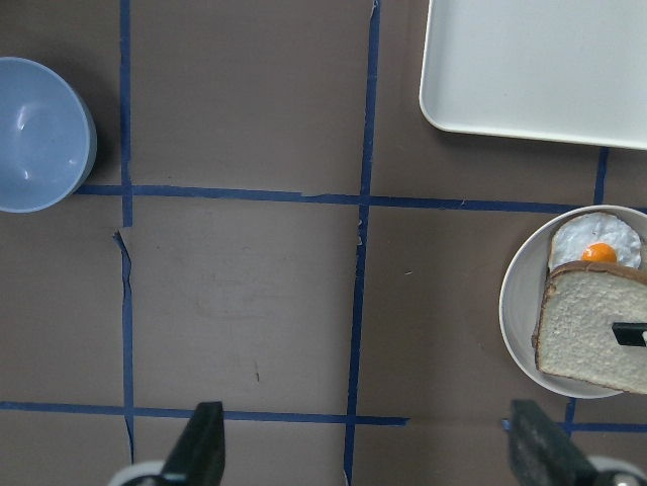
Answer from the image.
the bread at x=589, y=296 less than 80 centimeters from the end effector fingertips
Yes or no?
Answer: yes
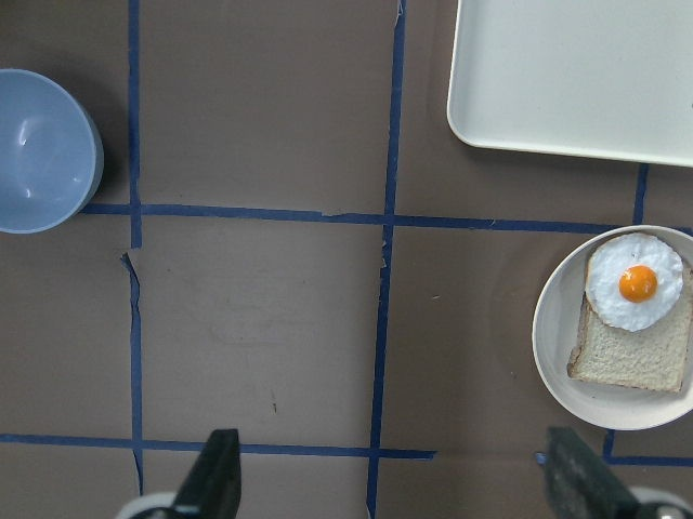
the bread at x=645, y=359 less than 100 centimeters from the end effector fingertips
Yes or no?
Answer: yes
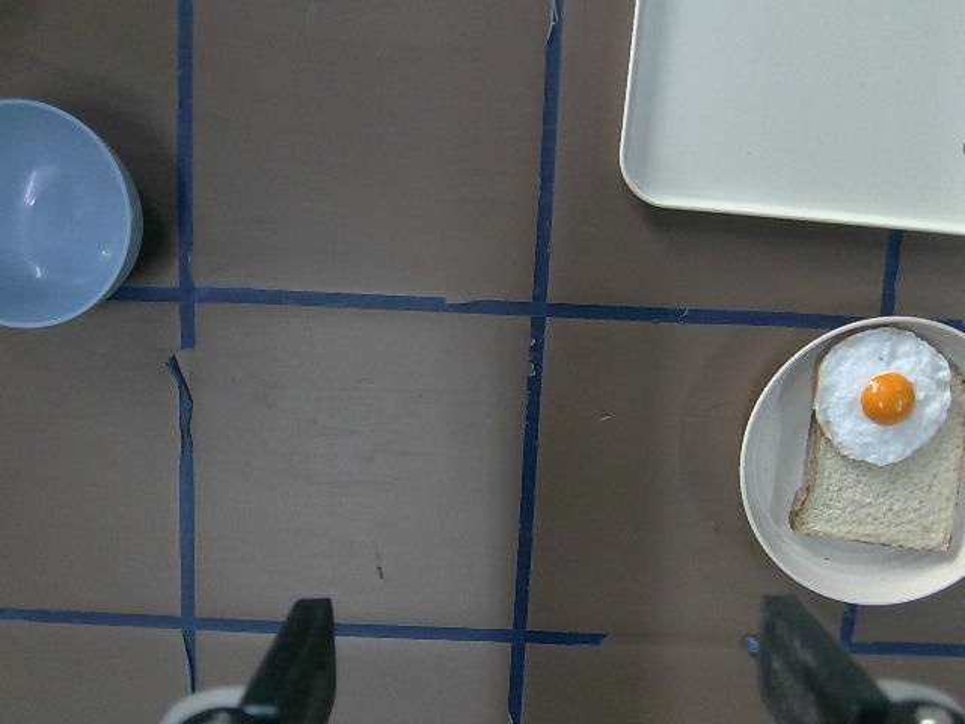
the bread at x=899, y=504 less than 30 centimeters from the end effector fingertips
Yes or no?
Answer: no
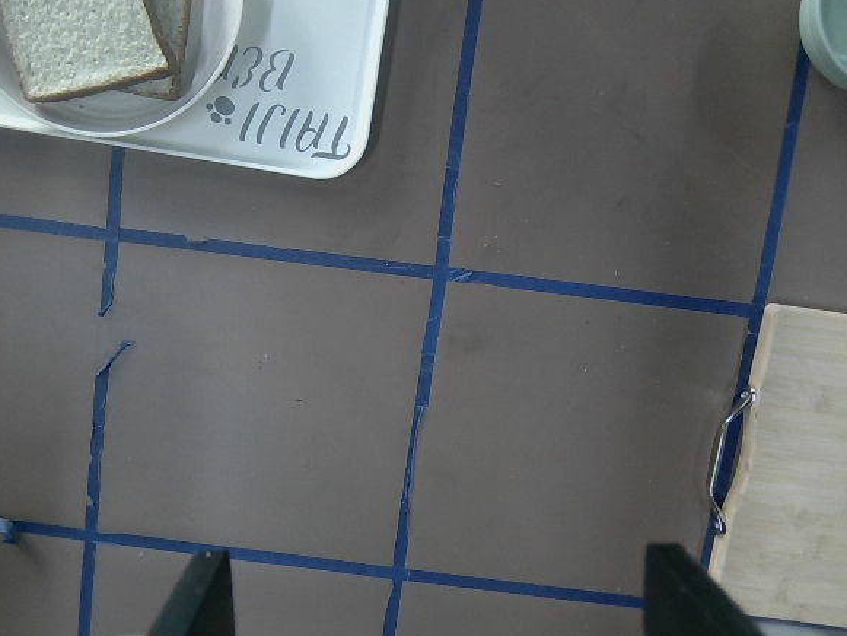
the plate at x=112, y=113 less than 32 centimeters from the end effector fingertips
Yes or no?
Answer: no
